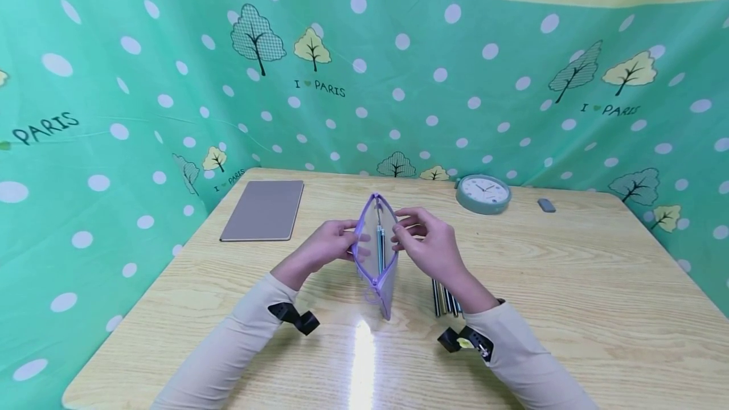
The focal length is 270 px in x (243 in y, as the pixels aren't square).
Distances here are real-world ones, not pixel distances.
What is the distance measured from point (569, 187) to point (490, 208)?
25.7 centimetres

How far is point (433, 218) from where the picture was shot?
0.353 meters

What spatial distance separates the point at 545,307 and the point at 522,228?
19.8 centimetres

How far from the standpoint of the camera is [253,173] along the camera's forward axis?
0.740 meters

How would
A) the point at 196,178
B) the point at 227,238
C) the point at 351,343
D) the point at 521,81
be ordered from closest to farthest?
the point at 351,343
the point at 521,81
the point at 227,238
the point at 196,178

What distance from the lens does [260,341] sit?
333 millimetres

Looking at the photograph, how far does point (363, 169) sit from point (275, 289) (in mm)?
462

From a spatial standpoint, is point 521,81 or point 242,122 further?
point 242,122

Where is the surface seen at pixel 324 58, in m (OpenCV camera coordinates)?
(-0.085, -0.314, 0.514)

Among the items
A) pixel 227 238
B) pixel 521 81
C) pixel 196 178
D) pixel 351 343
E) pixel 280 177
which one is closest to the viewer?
pixel 351 343

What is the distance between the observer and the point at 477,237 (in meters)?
0.575

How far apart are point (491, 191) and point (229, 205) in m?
0.636

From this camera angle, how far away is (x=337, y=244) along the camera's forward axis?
1.271 ft

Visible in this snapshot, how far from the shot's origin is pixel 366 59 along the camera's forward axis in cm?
50.5

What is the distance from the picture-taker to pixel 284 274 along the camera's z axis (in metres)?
0.354

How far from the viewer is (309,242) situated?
382 mm

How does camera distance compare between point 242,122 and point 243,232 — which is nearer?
point 243,232

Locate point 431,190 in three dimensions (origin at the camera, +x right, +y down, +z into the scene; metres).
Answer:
(0.165, -0.042, 0.699)

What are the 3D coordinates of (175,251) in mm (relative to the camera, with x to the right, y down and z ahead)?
(-386, 102, 528)

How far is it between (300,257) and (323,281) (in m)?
0.149

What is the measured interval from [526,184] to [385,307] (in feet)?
1.773

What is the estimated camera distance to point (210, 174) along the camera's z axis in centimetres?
66.7

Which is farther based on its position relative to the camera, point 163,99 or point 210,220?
point 210,220
